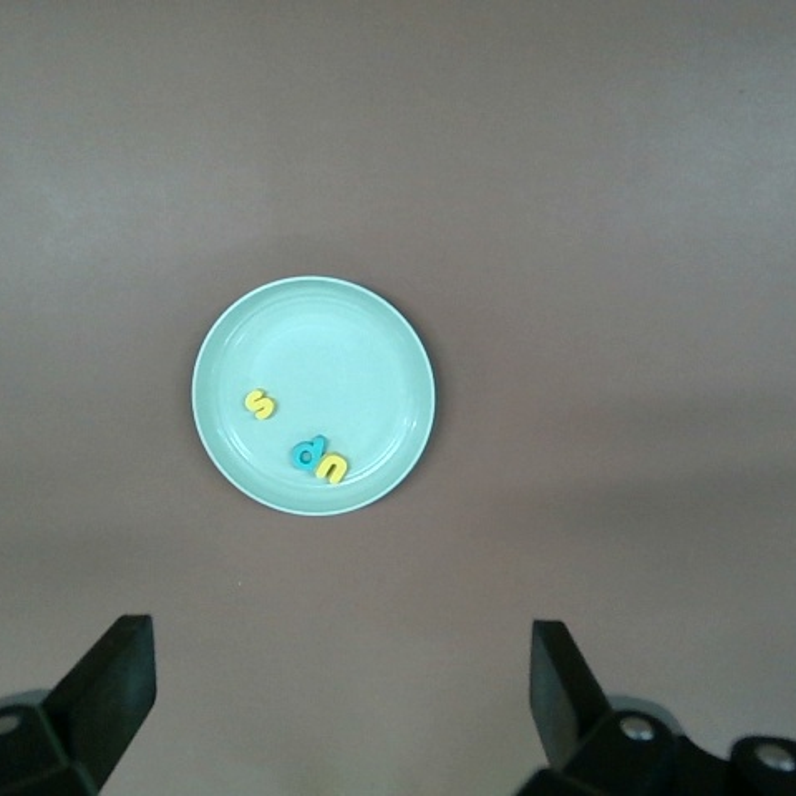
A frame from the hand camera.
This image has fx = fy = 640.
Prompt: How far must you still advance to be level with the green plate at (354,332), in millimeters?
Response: 380 millimeters

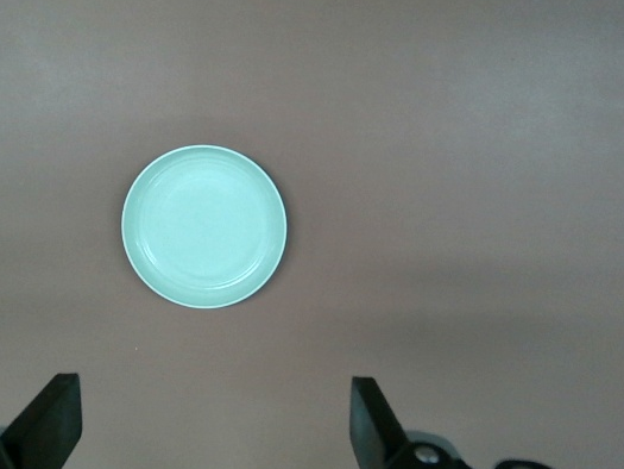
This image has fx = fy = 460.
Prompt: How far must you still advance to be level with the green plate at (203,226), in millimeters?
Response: 413 millimeters

